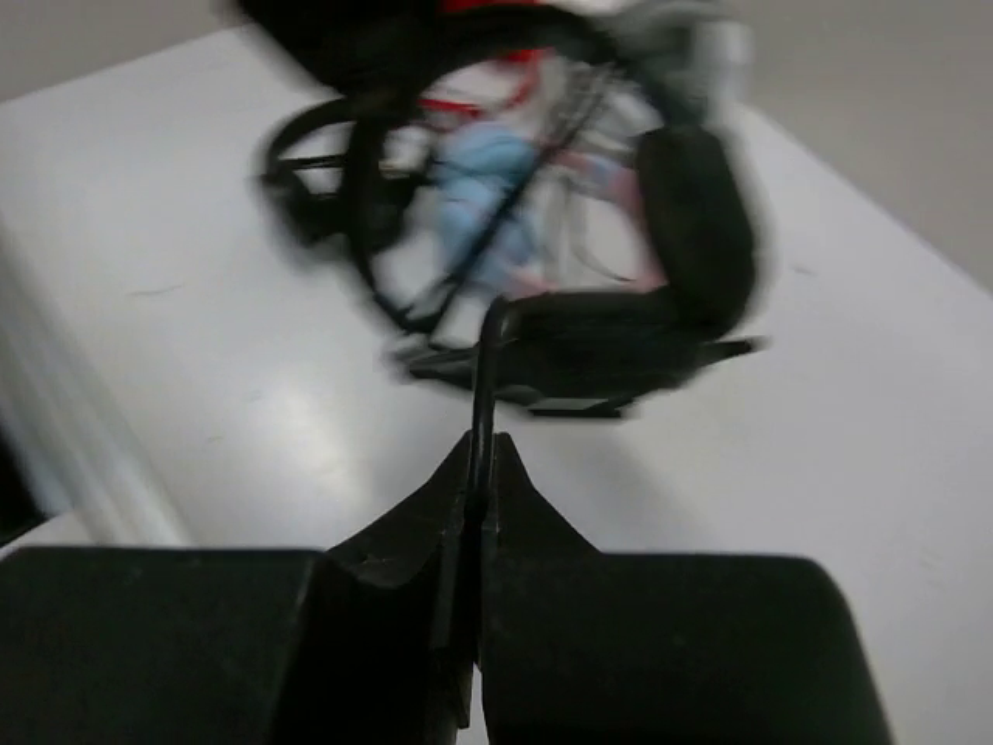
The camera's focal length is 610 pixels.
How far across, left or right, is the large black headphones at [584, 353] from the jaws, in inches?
About 1.4in to the right.
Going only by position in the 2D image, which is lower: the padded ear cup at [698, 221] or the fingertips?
In the 2D image, the fingertips appear lower than the padded ear cup at [698, 221].
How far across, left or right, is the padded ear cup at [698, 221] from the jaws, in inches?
About 3.1in to the right.
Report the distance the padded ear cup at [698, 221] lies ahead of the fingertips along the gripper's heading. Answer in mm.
Close to 115mm.
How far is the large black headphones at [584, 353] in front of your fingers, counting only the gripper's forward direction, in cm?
Around 8.5cm to go.
